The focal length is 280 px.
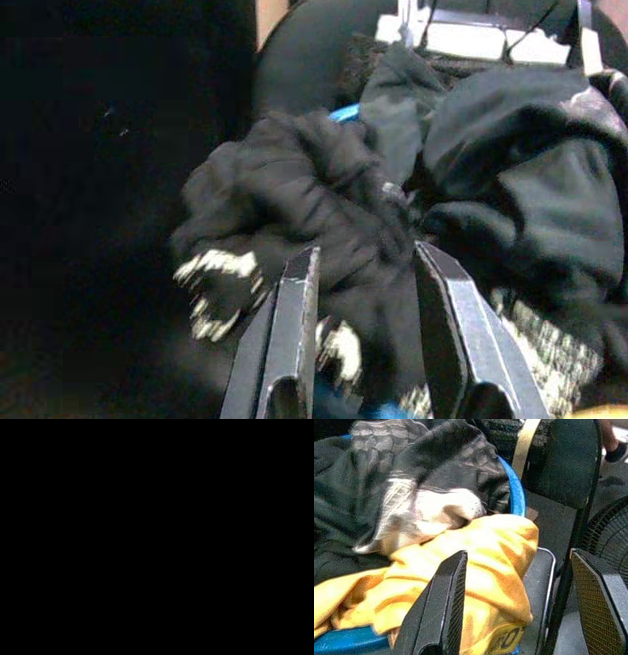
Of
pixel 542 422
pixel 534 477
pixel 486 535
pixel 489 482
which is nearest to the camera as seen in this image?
pixel 486 535

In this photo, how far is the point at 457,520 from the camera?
0.233 meters

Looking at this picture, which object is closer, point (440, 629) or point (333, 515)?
point (440, 629)

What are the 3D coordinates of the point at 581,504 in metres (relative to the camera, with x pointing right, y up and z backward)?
(0.174, 0.050, -0.425)

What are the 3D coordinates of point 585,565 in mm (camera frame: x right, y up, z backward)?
(40, -10, -96)

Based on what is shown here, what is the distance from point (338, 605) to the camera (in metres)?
0.199

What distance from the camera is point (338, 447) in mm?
344

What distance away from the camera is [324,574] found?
195mm

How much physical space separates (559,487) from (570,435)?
7.9cm

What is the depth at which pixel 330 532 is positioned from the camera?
0.224m

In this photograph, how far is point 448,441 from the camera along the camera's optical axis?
25.8 centimetres

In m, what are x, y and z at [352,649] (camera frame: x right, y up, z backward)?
(-0.077, -0.073, -0.190)

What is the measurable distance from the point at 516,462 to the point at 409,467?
195 millimetres

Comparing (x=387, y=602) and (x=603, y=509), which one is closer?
(x=387, y=602)

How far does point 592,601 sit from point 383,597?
0.133 metres

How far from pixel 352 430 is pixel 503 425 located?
202mm

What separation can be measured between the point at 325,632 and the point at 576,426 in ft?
1.281

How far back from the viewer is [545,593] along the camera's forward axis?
0.561 meters

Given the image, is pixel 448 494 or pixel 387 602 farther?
pixel 448 494

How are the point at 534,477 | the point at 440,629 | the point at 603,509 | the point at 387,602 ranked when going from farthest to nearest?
the point at 603,509, the point at 534,477, the point at 387,602, the point at 440,629

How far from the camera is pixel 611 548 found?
0.516m

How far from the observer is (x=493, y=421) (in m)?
0.360

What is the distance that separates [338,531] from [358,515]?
2.3cm
